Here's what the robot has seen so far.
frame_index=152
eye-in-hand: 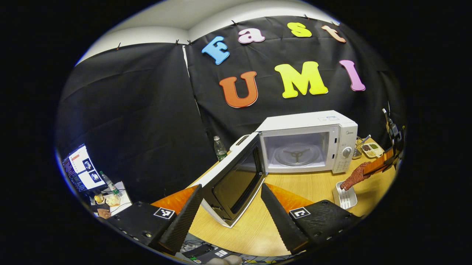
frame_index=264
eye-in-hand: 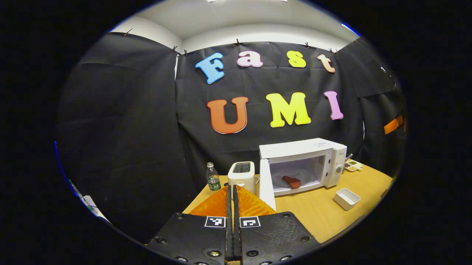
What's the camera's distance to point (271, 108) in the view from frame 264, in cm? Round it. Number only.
80
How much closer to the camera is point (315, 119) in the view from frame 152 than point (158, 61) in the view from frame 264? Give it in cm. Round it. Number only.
20
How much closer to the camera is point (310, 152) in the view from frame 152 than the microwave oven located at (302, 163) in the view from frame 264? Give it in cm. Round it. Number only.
12
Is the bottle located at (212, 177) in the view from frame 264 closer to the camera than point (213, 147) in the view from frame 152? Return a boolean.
true
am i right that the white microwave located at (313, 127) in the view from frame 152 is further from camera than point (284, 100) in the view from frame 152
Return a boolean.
false
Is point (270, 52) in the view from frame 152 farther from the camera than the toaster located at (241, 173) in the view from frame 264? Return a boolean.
true
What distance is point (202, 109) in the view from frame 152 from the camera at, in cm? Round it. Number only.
93
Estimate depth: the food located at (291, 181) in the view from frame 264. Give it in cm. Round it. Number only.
47
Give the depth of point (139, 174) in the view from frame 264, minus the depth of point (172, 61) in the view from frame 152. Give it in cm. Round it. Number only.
-24
